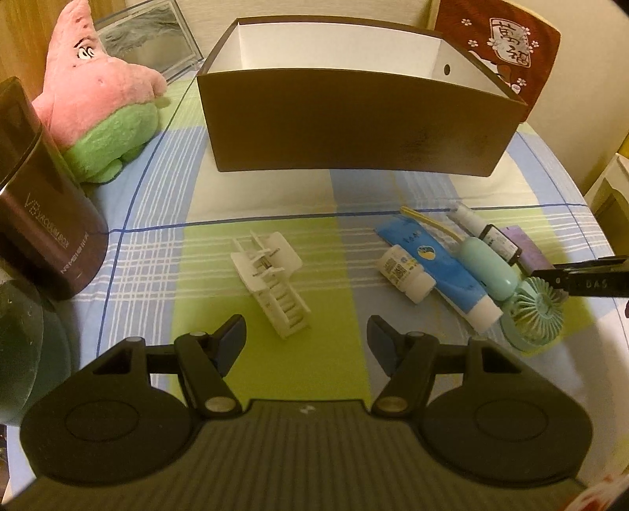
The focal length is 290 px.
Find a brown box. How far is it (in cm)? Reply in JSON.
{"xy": [293, 91], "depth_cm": 22.7}
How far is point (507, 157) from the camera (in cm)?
35.6
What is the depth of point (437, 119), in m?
0.25
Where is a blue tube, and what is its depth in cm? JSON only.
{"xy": [459, 288], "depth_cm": 21.8}
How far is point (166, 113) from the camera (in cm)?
37.6
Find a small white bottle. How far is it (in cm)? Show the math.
Pixel: (400, 268)
Edge pixels: (394, 285), (417, 262)
Size in pixels = sqrt((417 - 394)^2 + (285 - 262)^2) = 33 px
Physical size: about 2.6 cm
Depth = focal length * physical size / size in pixels = 290 * 2.6 / 33 = 22.8 cm
